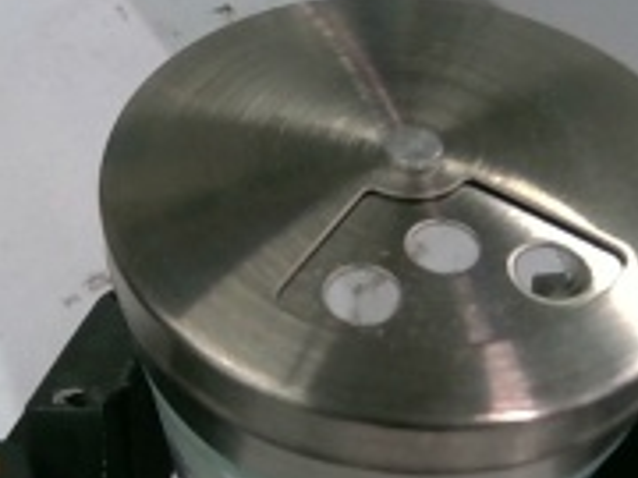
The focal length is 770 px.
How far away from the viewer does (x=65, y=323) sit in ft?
0.680

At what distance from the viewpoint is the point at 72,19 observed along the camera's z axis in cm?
31.2

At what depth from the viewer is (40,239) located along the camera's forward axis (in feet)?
0.752

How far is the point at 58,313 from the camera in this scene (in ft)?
0.688

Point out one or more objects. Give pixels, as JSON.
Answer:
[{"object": "lid", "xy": [409, 221]}]

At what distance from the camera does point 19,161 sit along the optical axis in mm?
253

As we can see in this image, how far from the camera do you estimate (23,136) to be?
0.261 metres

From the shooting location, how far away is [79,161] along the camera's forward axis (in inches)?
9.98
